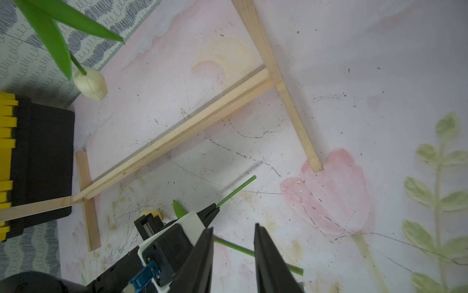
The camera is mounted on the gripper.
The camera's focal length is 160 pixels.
the green leaf at (418,190) offset from gripper (L/R) - 8.0 inches right
fingers to the green leaf at (418,190) forward along the gripper's pointing direction - 3.1 inches
